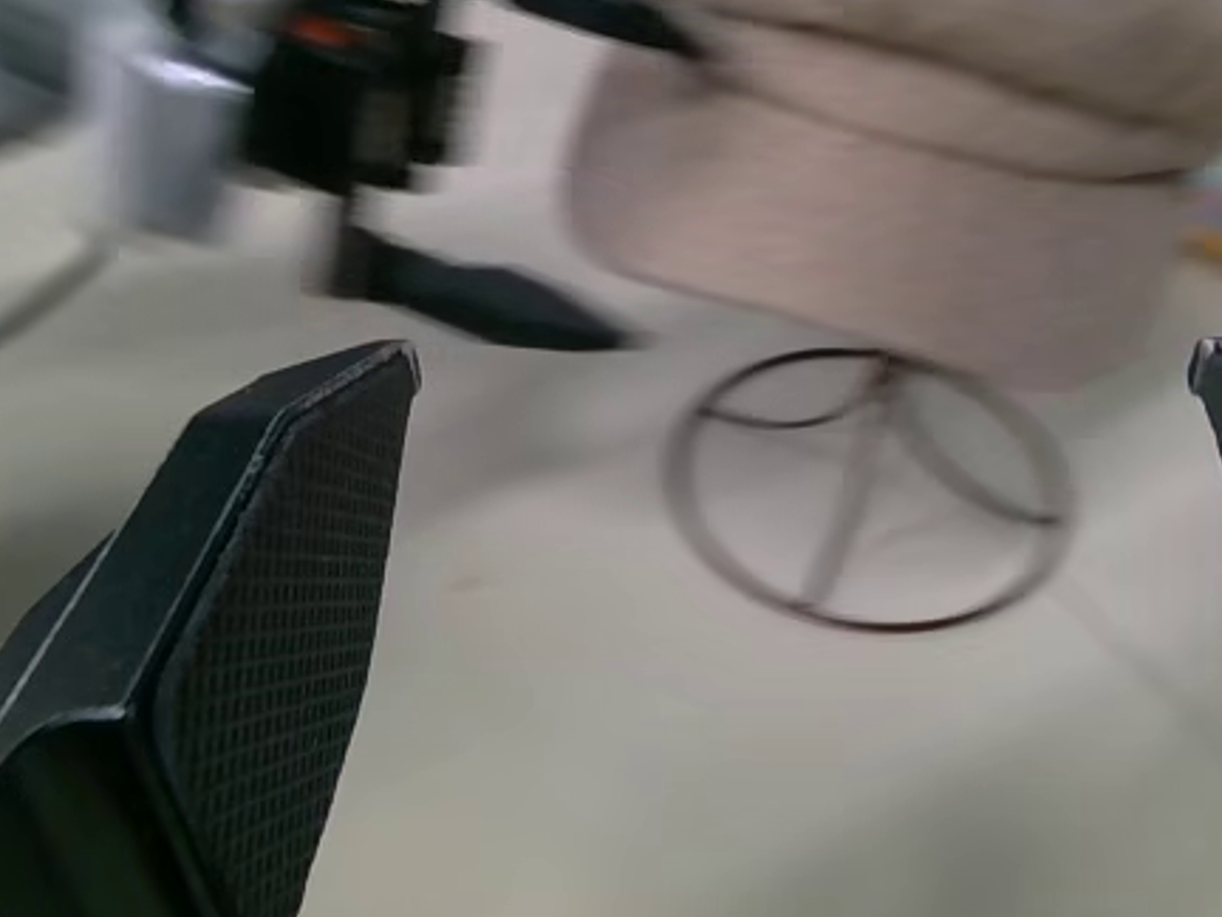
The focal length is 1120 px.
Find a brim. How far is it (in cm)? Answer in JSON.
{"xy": [697, 188], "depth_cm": 31.6}
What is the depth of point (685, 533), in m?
0.418
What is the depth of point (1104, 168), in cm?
30.2
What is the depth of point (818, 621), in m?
0.387
